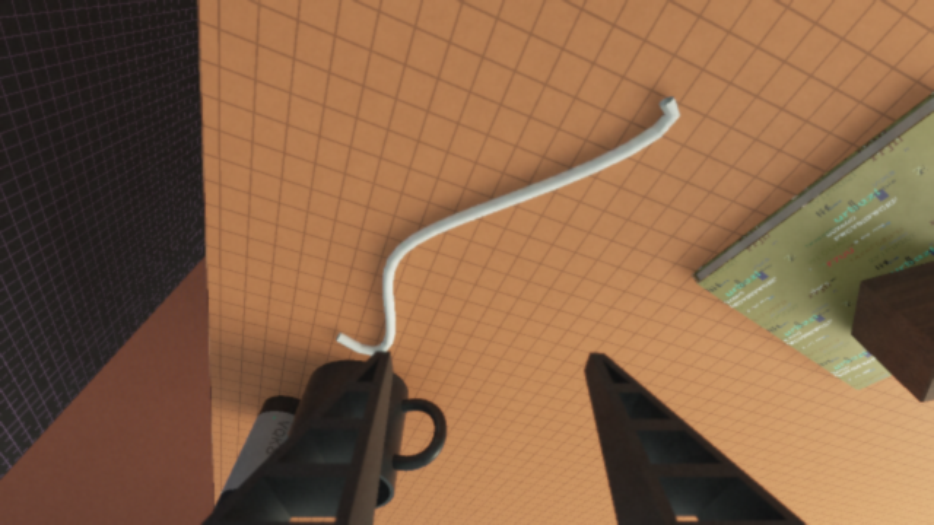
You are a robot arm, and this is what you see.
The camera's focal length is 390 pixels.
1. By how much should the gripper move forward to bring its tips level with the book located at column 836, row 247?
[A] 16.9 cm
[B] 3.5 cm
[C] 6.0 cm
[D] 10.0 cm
[D] 10.0 cm
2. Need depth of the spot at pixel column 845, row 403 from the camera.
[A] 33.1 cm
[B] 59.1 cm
[A] 33.1 cm
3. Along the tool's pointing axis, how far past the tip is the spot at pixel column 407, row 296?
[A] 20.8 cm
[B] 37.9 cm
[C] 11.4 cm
[C] 11.4 cm
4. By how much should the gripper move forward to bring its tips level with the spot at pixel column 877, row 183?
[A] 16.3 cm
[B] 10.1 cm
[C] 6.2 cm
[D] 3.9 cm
[B] 10.1 cm
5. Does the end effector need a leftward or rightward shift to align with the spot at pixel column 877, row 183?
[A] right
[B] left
[A] right
